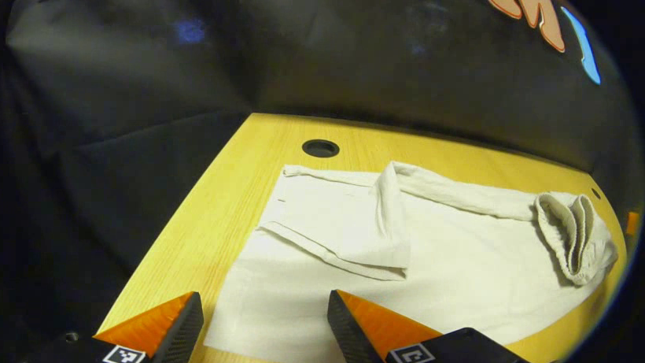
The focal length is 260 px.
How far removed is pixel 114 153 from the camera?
1.130 feet

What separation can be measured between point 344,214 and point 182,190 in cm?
36.8

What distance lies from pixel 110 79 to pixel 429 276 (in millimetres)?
531

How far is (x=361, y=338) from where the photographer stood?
9.1 centimetres

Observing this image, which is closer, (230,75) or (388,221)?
(388,221)

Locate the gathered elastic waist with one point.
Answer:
(570, 234)

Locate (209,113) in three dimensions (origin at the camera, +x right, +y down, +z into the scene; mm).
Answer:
(-197, -141, 403)

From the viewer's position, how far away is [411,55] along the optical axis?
0.354 metres

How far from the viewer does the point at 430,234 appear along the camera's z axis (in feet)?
0.836

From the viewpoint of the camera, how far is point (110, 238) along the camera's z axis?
0.364m

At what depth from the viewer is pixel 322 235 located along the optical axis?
0.238 meters

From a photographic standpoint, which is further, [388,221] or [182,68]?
[182,68]

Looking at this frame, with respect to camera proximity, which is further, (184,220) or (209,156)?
(209,156)

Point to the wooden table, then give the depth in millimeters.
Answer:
(228, 206), 267 millimeters

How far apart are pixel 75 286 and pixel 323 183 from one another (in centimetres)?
51.2

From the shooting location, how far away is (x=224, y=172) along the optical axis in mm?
321

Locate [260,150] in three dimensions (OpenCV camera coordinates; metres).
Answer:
(-0.094, -0.056, 0.375)

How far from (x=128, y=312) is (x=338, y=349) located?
0.174m

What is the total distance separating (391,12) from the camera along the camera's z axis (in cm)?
29.8
